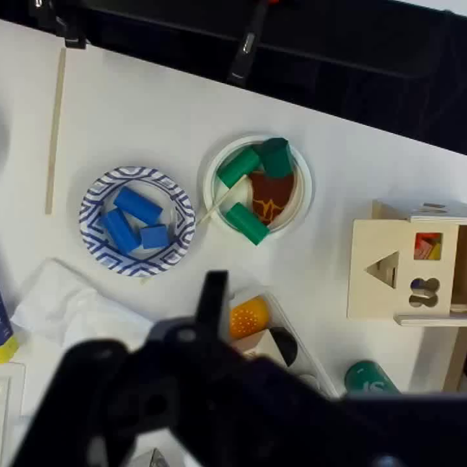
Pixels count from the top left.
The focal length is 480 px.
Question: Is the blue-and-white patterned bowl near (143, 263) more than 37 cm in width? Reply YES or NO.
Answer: NO

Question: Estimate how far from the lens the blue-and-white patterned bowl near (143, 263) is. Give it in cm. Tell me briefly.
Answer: 65.8 cm, roughly.

